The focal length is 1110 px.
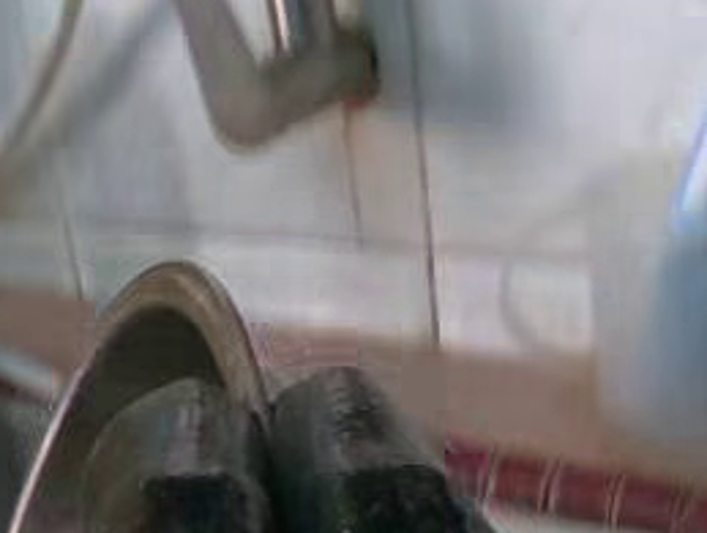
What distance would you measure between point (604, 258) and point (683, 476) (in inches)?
2.57

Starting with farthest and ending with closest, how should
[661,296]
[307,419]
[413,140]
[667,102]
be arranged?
[413,140]
[667,102]
[661,296]
[307,419]

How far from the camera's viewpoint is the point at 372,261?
1.412 feet

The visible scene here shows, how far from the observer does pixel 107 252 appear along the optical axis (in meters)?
0.50

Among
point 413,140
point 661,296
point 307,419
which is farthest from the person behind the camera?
point 413,140

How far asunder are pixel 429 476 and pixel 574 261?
1.048 feet

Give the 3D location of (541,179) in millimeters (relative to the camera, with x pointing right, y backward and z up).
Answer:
(61, -384, 29)

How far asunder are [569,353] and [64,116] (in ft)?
0.80

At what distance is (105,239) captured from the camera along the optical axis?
0.50 meters

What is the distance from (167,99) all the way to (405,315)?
0.434 feet

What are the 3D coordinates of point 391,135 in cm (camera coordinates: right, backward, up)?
(1.2, -40.7, 4.7)

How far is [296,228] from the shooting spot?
1.454ft

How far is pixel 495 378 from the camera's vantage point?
0.40 m

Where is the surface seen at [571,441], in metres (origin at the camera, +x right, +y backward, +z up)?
(0.067, -0.353, -0.055)

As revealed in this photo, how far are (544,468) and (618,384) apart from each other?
0.113 feet

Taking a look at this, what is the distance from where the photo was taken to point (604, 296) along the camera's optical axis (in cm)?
32.6

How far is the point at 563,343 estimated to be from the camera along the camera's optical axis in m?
0.40

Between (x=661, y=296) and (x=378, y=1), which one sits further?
(x=378, y=1)

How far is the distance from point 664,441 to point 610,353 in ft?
0.09

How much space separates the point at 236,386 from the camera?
0.11m

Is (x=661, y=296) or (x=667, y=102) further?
(x=667, y=102)

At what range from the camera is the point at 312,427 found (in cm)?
8.5

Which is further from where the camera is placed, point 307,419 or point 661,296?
point 661,296
